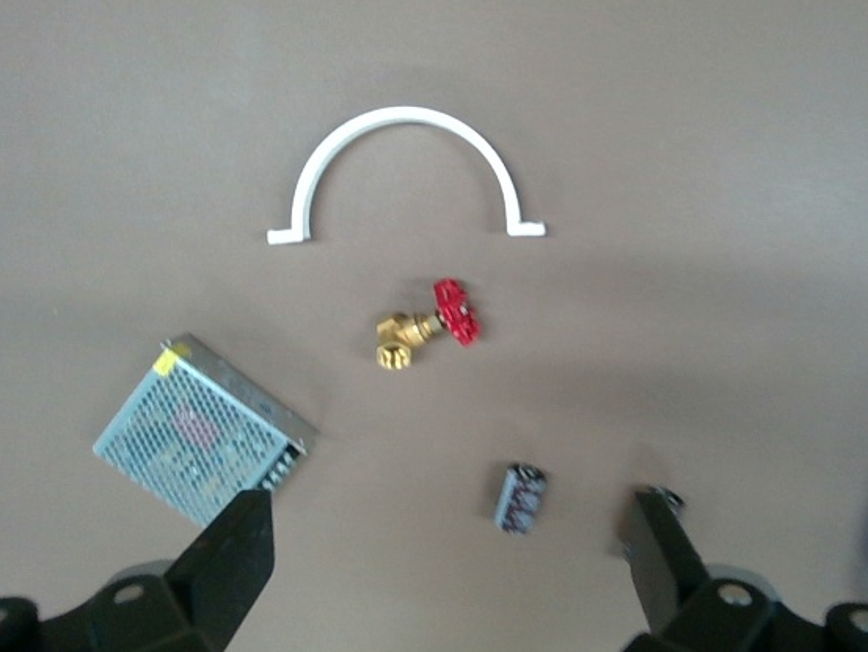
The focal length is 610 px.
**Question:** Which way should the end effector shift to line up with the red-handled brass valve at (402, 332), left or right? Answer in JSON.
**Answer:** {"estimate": "left"}

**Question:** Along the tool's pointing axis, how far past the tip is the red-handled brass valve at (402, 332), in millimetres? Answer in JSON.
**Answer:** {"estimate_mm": 279}

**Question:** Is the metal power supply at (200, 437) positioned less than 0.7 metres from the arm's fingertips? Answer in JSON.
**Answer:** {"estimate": true}

